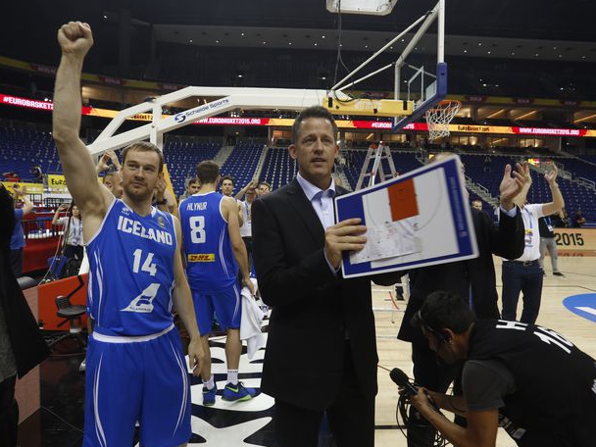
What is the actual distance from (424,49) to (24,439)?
6.75 m

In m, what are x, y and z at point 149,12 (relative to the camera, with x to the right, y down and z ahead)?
(-10.52, -14.99, 27.01)

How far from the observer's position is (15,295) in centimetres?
212

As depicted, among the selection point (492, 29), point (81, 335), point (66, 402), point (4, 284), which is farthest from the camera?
point (492, 29)

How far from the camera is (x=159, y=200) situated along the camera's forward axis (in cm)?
321

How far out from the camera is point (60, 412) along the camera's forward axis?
10.4ft

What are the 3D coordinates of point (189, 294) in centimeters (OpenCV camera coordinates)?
(-61, 40, 215)

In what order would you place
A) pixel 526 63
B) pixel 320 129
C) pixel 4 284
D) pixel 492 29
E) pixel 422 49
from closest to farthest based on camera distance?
pixel 320 129
pixel 4 284
pixel 422 49
pixel 492 29
pixel 526 63

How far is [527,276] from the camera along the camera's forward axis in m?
3.88

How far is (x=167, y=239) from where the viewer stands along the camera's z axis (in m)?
1.94

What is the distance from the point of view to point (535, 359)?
58.1 inches

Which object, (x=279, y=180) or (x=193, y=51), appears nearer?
(x=279, y=180)

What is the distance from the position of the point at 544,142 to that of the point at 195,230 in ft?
122

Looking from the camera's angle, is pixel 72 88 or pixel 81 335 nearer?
pixel 72 88

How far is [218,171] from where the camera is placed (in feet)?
12.2

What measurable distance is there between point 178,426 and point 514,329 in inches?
63.3

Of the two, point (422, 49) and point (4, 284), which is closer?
point (4, 284)

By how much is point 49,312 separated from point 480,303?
499cm

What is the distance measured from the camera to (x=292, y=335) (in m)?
1.40

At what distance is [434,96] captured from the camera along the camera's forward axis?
497cm

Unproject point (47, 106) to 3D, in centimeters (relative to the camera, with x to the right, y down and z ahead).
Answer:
(-1569, -735, 2402)

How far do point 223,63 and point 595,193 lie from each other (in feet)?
91.1

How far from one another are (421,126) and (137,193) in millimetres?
27558
